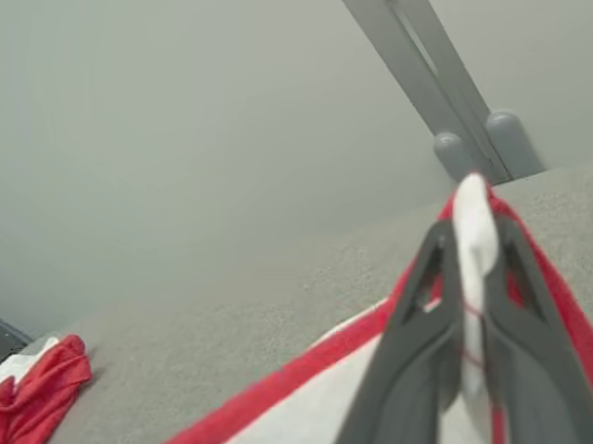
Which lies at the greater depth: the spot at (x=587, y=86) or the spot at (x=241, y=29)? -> spot at (x=241, y=29)
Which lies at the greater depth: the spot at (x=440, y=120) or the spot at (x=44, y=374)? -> spot at (x=440, y=120)
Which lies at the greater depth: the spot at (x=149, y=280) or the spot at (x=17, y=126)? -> spot at (x=149, y=280)
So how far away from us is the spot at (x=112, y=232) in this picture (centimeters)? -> 96.8
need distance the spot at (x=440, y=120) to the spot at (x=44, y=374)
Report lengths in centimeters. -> 43.7
